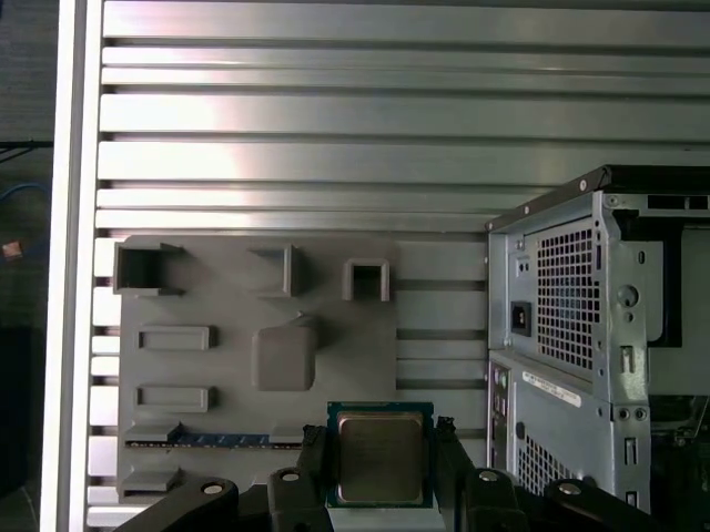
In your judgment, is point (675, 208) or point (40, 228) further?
point (40, 228)

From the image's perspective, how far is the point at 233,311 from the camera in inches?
13.64

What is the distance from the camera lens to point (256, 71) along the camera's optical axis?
0.361 m

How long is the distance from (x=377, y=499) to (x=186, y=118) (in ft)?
1.074

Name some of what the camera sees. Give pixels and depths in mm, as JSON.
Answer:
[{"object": "cpu", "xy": [379, 457], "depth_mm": 149}]

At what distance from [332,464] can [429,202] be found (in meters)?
0.253

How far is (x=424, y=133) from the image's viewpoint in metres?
0.361

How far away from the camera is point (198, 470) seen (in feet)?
1.119

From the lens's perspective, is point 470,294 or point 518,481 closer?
point 518,481

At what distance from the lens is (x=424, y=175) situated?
360 millimetres

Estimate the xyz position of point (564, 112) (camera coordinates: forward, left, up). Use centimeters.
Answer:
(36.3, -17.4, 13.3)

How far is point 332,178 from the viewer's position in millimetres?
359

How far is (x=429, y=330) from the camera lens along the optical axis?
35.5 centimetres

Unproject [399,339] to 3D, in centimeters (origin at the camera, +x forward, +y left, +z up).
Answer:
(35.4, -3.6, -5.5)

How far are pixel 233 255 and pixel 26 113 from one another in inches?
50.71

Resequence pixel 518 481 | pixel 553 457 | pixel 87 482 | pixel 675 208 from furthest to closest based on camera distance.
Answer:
pixel 87 482, pixel 518 481, pixel 553 457, pixel 675 208

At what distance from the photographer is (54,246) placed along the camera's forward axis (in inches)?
13.92

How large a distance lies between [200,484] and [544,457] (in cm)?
20.9
